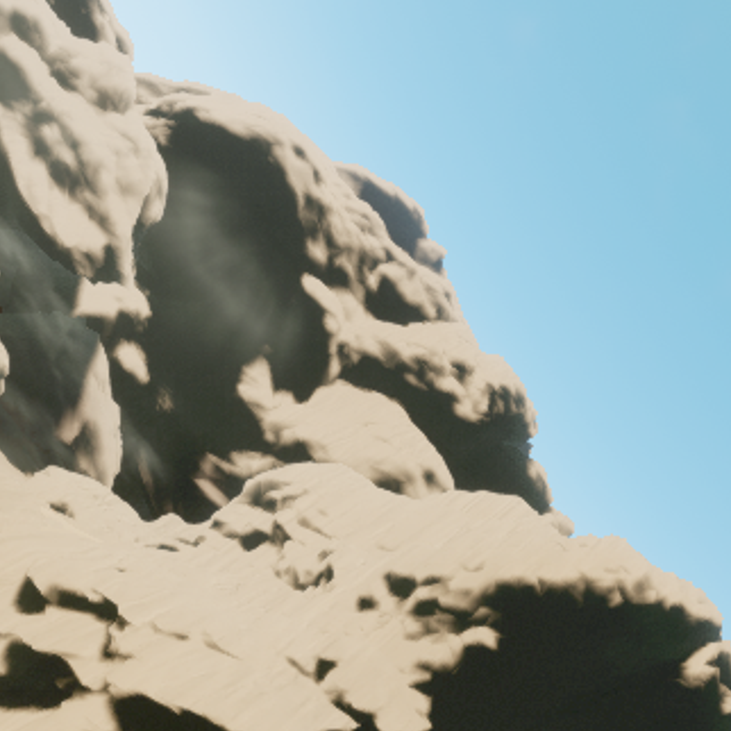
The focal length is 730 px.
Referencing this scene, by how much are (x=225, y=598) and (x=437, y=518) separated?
21566 mm

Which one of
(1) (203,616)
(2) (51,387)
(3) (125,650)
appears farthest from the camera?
(2) (51,387)

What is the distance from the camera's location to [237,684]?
1547 inches

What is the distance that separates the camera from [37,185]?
75.8 meters

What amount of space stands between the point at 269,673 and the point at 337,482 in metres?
25.8

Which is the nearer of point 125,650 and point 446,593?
point 125,650

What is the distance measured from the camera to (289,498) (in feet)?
218

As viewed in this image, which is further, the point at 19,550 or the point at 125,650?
the point at 19,550

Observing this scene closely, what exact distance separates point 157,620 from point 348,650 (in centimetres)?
1110

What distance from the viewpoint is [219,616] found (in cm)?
4415

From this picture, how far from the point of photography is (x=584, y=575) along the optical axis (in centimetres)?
4568

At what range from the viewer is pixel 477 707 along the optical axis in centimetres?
4425

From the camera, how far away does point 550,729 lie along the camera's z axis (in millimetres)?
45112

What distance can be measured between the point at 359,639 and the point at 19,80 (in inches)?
2772

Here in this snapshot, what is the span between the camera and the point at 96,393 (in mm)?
83504

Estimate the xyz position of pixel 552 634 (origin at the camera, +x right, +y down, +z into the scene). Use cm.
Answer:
(1161, 1593, 4466)

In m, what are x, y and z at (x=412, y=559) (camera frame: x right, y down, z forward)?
(3.61, 12.87, 51.21)

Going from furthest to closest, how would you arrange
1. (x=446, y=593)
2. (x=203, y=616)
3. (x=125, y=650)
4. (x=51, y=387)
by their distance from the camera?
(x=51, y=387) → (x=446, y=593) → (x=203, y=616) → (x=125, y=650)

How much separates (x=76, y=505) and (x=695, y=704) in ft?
147

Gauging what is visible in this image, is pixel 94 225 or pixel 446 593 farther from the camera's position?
pixel 94 225

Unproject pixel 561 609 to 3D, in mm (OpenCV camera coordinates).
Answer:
(12278, 14605, 44913)

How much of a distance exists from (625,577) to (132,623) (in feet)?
93.2

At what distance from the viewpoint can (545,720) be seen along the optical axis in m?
45.0
